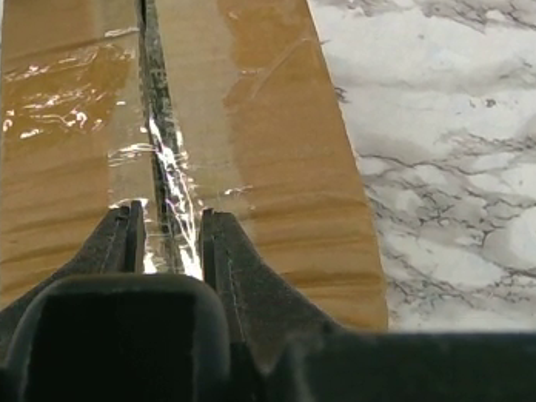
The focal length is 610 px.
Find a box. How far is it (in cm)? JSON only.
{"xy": [165, 82], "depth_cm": 25.2}
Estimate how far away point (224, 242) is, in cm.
12.5
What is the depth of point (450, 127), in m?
0.44
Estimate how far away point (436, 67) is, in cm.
46.4
